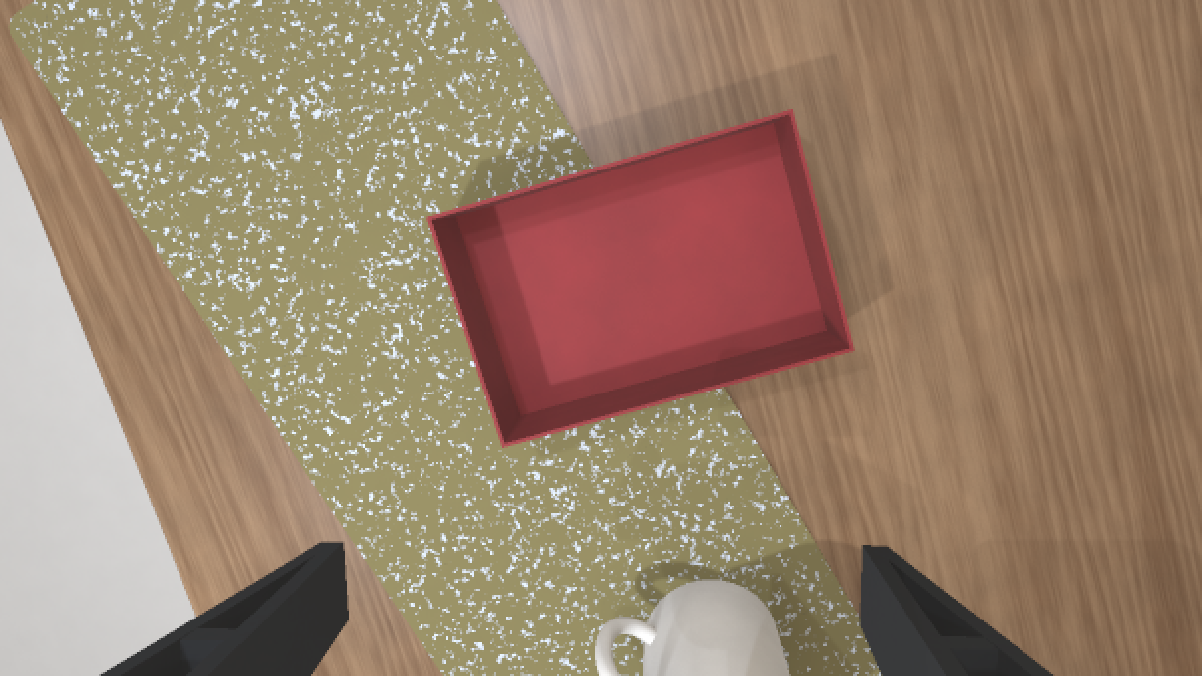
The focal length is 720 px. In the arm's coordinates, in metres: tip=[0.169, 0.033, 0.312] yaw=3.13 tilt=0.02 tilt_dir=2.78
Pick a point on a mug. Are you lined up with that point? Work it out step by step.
Mug: at (705, 667)
Going straight down, the gripper lands at: (634, 295)
Error right in the picture ≈ 0.037 m
Error up in the picture ≈ -0.191 m
Picture right, in the arm's axes = (cos(yaw), sin(yaw)) = (cos(3.13), sin(3.13)) = (-1.000, 0.012)
Picture up, in the arm's axes = (-sin(yaw), cos(yaw)) = (-0.012, -1.000)
Move = error right · picture right + error up · picture up = 0.037 · (-1.000, 0.012) + (-0.191) · (-0.012, -1.000) = (-0.035, 0.191) m
Goal = tip + move = (0.169, 0.033) + (-0.035, 0.191) = (0.134, 0.224) m
Distance to move = √((-0.035)² + 0.191²) = 0.194 m
Lined up (within 0.02 m)? 0.194 ≥ 0.02, so no
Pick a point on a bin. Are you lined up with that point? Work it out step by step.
Bin: at (645, 280)
Going straight down, the gripper lands at: (634, 295)
Error right in the picture ≈ 0.007 m
Error up in the picture ≈ 0.009 m
Picture right, in the arm's axes = (cos(yaw), sin(yaw)) = (cos(3.13), sin(3.13)) = (-1.000, 0.012)
Picture up, in the arm's axes = (-sin(yaw), cos(yaw)) = (-0.012, -1.000)
Move = error right · picture right + error up · picture up = 0.007 · (-1.000, 0.012) + 0.009 · (-0.012, -1.000) = (-0.007, -0.009) m
Goal = tip + move = (0.169, 0.033) + (-0.007, -0.009) = (0.162, 0.024) m
Distance to move = √((-0.007)² + (-0.009)²) = 0.011 m
Lined up (within 0.02 m)? 0.011 < 0.02, so yes
